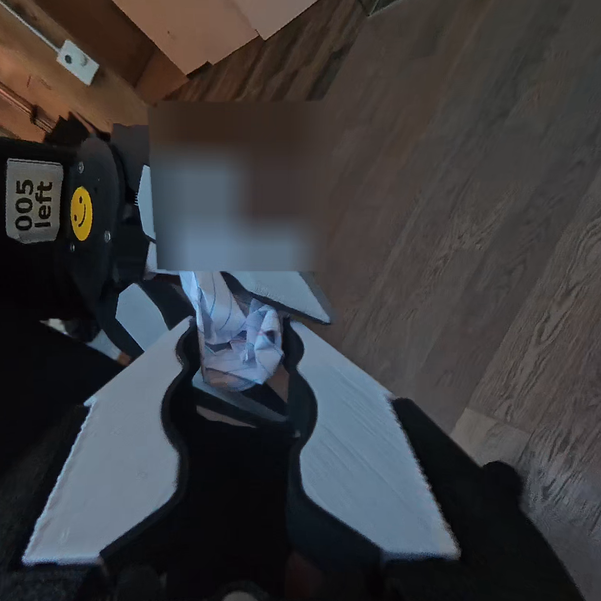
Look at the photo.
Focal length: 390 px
Q1. depth from camera for the surface at (294, 543)
1. 0.014 m 2. 0.025 m 3. 0.042 m 4. 0.072 m
A1. 4. 0.072 m

Q2. Between the surface at (62, 534) and the surface at (119, 410), which is further from where the shot was taken?
1. the surface at (119, 410) 2. the surface at (62, 534)
A2. 1. the surface at (119, 410)

Q3. By how much does the camera's distance to the surface at (221, 8) exceed its distance to the surface at (277, 422)?
1. 7.067 m 2. 3.610 m
A3. 2. 3.610 m

Q4. Is the surface at (380, 133) in front of the surface at (160, 542), as seen from the camera?
1. Yes 2. No
A4. 2. No

Q5. I need the actual distance from the surface at (294, 543) to the surface at (277, 422), not the on-screen one.
1. 0.095 m 2. 0.034 m 3. 0.067 m 4. 0.048 m
A5. 3. 0.067 m

Q6. What is the distance between the surface at (119, 410) and the surface at (160, 542), measured point to point?
1. 0.034 m 2. 0.148 m 3. 0.071 m 4. 0.016 m
A6. 1. 0.034 m

Q7. Tell me the distance between the surface at (62, 534) and the surface at (221, 8).
1. 2.702 m 2. 4.497 m 3. 1.624 m
A7. 2. 4.497 m

